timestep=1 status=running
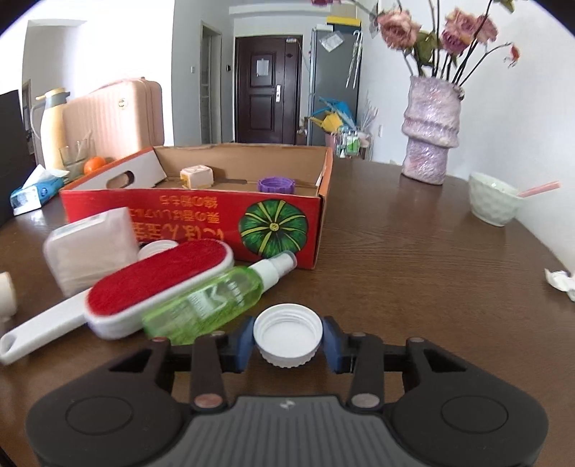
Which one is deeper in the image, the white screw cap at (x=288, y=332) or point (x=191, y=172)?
point (x=191, y=172)
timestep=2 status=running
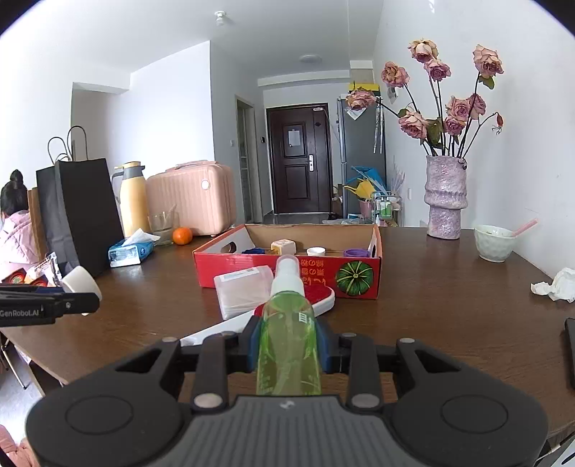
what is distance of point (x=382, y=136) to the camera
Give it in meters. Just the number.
2.80
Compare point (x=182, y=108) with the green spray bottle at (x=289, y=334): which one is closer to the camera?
green spray bottle at (x=289, y=334)
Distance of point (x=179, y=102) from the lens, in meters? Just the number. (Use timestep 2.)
2.63
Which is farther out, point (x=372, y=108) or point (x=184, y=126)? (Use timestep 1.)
point (x=184, y=126)
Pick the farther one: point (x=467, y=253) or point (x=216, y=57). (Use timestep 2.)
point (x=216, y=57)
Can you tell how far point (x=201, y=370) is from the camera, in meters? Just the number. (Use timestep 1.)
0.07
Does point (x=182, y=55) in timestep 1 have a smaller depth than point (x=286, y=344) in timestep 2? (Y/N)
N
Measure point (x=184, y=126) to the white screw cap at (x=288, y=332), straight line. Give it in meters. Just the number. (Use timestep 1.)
3.25
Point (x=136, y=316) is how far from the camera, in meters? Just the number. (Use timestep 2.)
0.39
